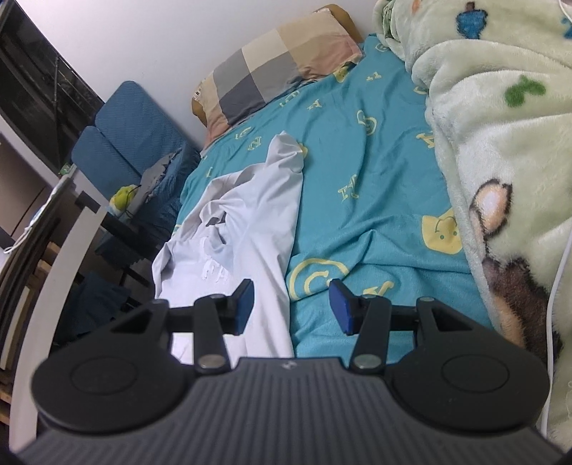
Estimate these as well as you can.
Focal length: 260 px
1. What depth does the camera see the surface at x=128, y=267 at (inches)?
57.3 inches.
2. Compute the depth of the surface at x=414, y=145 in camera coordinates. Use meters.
0.409 meters.
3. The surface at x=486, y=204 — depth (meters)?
0.164 meters.
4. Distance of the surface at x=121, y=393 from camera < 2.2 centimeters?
No.
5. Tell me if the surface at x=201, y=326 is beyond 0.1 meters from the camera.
No.
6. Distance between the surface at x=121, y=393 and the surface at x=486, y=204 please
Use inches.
9.1 inches.
